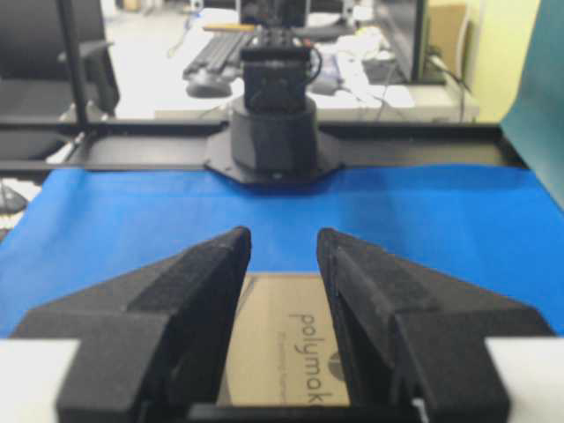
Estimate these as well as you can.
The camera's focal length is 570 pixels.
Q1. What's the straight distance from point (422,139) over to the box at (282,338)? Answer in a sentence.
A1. From point (422,139) to the box at (282,338) it is 355 millimetres.

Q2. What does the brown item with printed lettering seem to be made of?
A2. Cardboard

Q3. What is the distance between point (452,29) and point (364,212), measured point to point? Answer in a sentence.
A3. As the crow flies, point (452,29) to point (364,212) is 1380 millimetres.

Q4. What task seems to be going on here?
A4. The gripper seems to be positioned to pick up or move something on the blue surface, but the exact task isn't clear.

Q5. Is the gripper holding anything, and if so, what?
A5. The gripper doesn't appear to be holding anything, as its two black fingers are apart with a gap between their tips.

